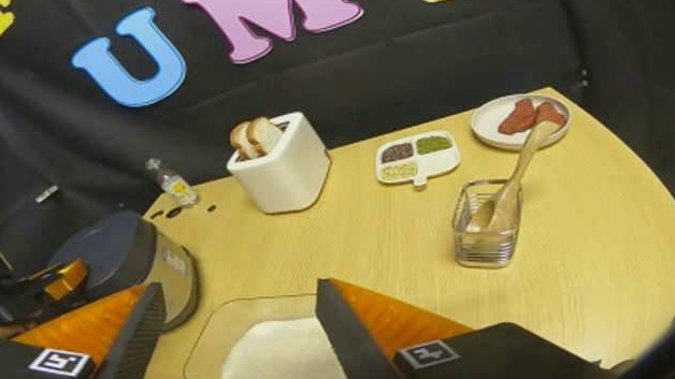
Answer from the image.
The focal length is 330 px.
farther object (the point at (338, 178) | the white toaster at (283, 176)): The point at (338, 178)
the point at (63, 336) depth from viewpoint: 6.8cm
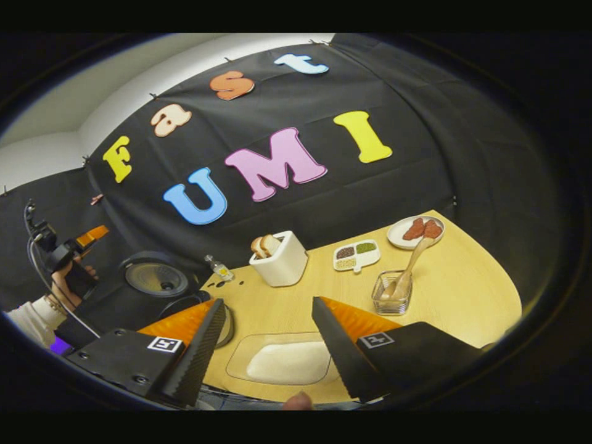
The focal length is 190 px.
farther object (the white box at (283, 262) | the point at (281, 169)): The point at (281, 169)
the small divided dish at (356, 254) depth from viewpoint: 57.6cm
